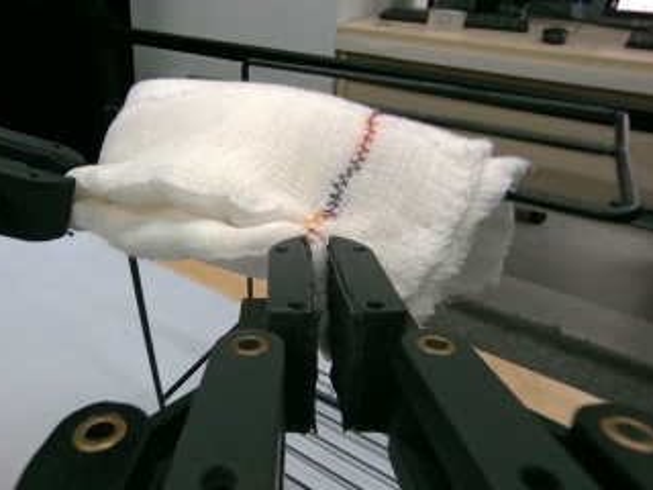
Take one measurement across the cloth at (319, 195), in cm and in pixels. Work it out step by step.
Real size ≈ 14.2 cm
Opposite edges: (103, 146), (509, 239)
Apparent size = √((509 - 103)² + (239 - 146)²) = 417 px
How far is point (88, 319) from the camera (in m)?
0.450
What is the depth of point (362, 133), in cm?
12.4
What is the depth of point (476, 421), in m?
0.052
